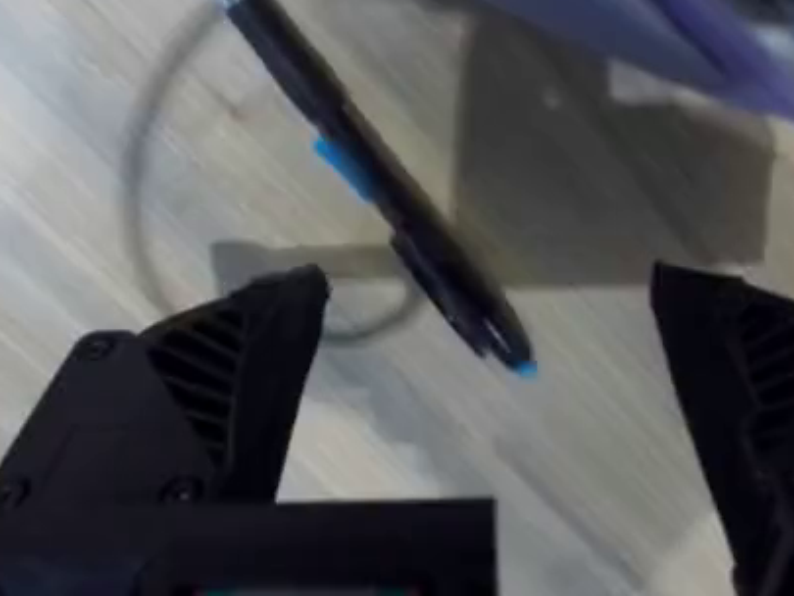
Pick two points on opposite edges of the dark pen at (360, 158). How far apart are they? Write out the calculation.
Actual span ≈ 1.3 cm
Edge pixels: (342, 172), (381, 142)
Apparent span = √((381 − 342)² + (172 − 142)²) = 49 px
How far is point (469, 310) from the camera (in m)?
0.21
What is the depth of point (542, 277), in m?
0.22
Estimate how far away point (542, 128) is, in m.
0.20
